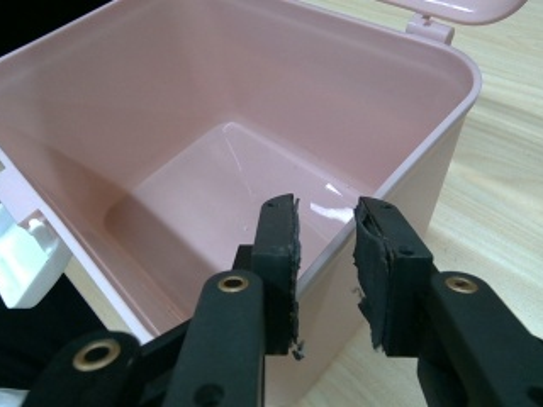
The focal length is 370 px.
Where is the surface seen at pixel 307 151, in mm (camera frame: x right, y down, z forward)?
(29, -41, 288)

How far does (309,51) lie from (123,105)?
0.459 ft

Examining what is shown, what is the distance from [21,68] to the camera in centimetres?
21.5

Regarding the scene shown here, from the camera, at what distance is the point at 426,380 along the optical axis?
7.0cm

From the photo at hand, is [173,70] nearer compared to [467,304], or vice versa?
[467,304]

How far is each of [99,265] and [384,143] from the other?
0.552 feet

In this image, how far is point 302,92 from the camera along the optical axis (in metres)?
0.241

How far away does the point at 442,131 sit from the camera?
0.110m

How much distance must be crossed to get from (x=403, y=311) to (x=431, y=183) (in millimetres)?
103

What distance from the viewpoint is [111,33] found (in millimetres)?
237

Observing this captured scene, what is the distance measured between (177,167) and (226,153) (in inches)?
1.68

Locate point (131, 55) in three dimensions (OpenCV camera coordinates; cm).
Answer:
(-9.4, -10.0, 25.3)

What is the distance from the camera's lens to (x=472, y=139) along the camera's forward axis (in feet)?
0.929

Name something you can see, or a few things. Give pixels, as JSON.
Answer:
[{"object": "box wall", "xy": [411, 182]}]

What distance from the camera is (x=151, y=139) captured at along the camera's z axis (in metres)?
0.299

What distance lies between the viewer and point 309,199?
0.903ft

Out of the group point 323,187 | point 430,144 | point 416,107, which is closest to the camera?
point 430,144

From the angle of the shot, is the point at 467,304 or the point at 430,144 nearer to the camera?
the point at 467,304
